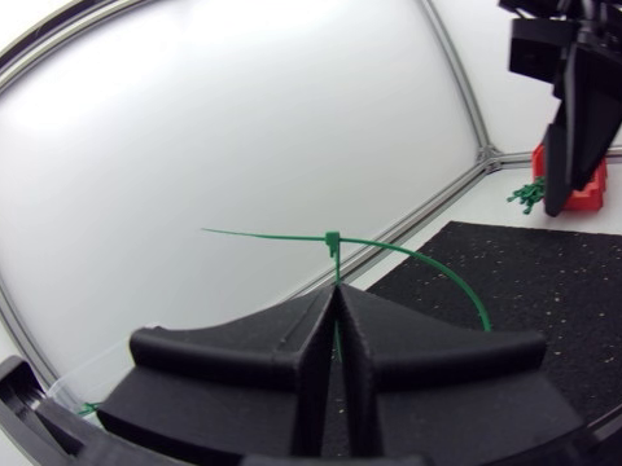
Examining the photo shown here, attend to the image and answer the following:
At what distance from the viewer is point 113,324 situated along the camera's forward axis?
1.575ft

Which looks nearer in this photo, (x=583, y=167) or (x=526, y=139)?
(x=583, y=167)

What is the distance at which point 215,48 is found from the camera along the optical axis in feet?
1.644

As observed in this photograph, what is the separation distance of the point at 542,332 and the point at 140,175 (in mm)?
670

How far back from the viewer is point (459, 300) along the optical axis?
383 millimetres

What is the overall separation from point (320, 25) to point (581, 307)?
2.482ft

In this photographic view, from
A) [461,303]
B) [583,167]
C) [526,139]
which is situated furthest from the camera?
[526,139]

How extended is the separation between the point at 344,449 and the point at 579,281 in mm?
360

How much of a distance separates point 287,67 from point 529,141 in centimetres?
71.5

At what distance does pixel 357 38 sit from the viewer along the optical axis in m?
0.621

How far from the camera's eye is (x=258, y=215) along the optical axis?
1.913ft

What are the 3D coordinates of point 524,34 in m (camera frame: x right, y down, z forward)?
(0.151, -0.142, 0.133)

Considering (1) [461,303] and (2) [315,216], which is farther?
(2) [315,216]

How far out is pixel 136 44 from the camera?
0.432 metres

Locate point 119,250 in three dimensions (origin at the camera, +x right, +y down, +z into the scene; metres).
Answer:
(-0.368, 0.040, 0.480)

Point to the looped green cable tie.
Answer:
(331, 242)

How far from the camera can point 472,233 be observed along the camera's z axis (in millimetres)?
525

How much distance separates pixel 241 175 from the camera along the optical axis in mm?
561
